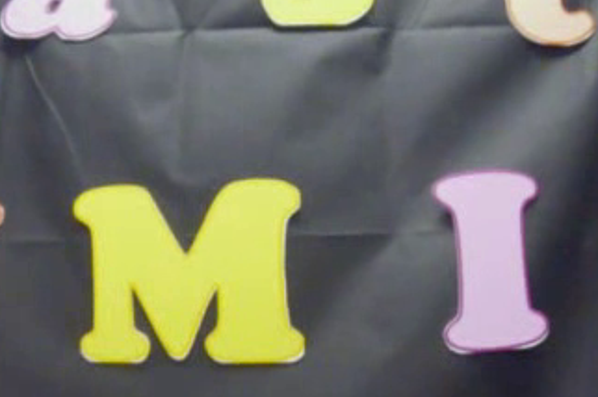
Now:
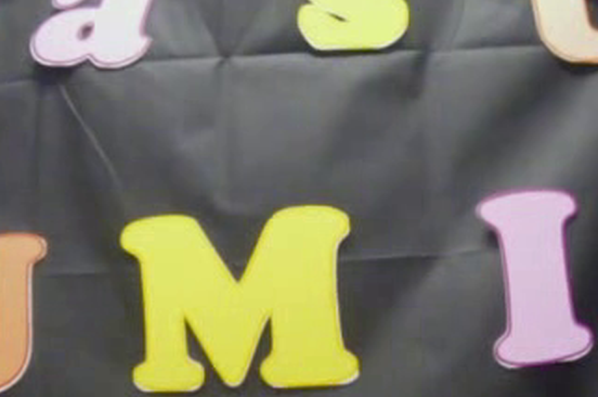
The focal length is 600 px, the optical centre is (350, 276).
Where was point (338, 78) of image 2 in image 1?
[300, 54]
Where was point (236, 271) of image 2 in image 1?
[185, 243]
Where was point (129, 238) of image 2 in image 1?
[82, 207]
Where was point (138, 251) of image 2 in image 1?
[90, 220]
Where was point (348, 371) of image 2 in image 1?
[293, 350]
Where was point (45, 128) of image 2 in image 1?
[9, 99]
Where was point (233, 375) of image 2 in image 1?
[178, 348]
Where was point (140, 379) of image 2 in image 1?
[87, 349]
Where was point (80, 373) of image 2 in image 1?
[30, 342]
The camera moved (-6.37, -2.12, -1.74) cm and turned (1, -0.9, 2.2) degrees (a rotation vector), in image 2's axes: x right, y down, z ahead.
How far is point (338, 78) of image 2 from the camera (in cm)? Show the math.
Match in image 1: (300, 54)
Lens distortion: too large to triangulate
Depth by eye ≈ 92.3 cm
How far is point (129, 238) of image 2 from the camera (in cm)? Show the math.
Match in image 1: (82, 207)
Lens distortion: too large to triangulate
Depth by eye ≈ 90.1 cm
